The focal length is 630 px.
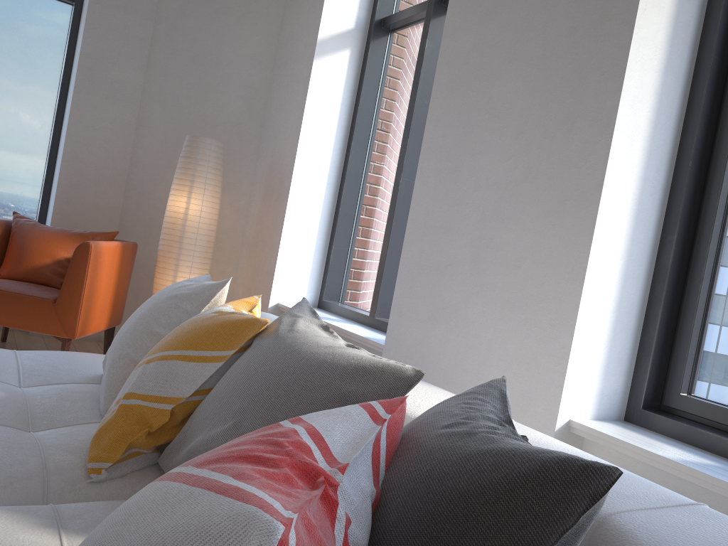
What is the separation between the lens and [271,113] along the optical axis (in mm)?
4341

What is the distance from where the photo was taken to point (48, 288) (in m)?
3.60

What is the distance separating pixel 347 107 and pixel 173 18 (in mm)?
1619

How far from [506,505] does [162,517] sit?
318 millimetres

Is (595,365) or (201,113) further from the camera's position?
(201,113)

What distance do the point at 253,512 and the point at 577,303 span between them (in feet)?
5.67

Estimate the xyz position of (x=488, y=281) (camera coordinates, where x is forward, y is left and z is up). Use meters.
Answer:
(2.33, -0.46, -0.03)

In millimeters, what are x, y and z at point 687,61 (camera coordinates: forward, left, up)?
(2108, -1083, 707)

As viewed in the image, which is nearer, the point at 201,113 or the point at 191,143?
the point at 191,143

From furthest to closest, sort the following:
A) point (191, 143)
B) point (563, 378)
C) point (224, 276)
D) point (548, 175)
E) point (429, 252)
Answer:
point (224, 276), point (191, 143), point (429, 252), point (548, 175), point (563, 378)

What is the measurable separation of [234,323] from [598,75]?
1.43 metres

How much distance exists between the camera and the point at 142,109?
4654 mm

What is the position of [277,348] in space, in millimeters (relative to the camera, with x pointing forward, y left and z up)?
(1287, 176, -153)

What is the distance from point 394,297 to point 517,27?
3.97 feet

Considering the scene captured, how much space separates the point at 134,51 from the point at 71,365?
10.4 feet

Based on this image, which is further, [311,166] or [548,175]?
[311,166]

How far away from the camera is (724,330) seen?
2.05 meters

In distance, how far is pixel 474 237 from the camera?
2.43 m

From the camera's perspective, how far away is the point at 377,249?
151 inches

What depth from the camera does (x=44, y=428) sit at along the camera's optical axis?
163 centimetres

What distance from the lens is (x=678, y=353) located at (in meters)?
2.12

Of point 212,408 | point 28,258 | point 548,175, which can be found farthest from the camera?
point 28,258

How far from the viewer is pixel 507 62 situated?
241 centimetres
